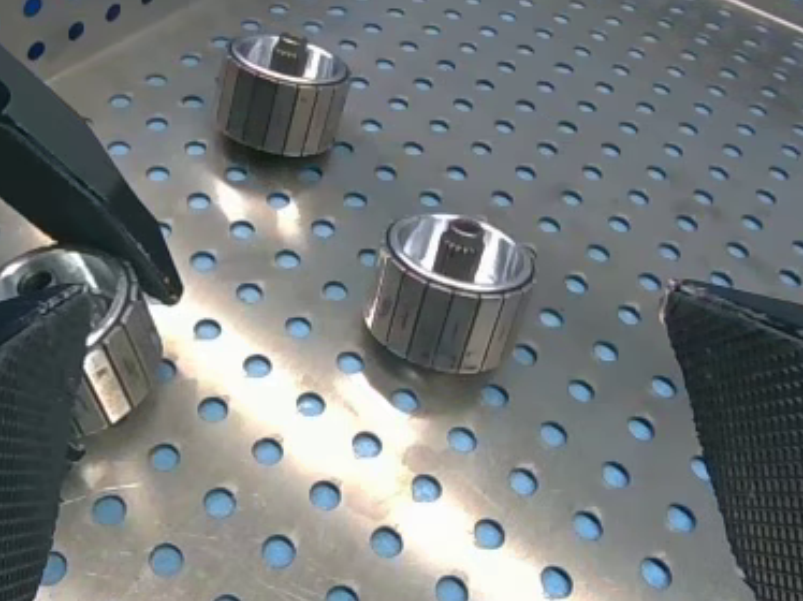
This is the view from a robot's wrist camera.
the metal roller at pixel (447,301) - width (cm)	3.4
